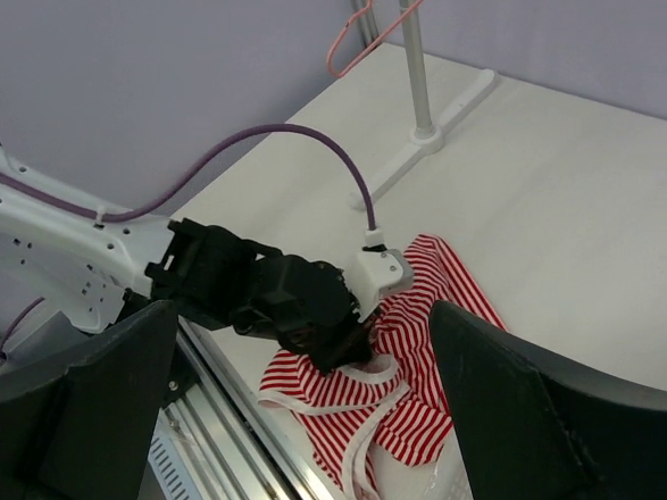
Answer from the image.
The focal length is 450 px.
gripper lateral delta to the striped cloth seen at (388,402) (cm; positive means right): +9.7
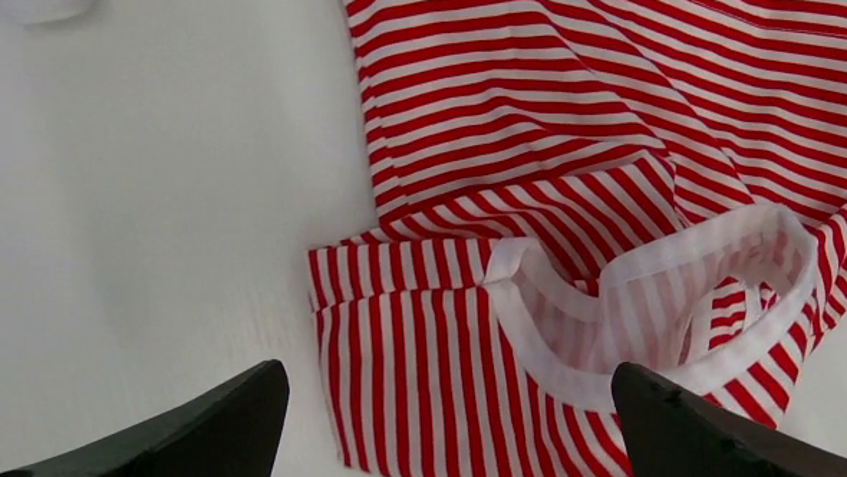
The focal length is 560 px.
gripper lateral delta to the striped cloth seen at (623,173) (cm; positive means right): +6.8
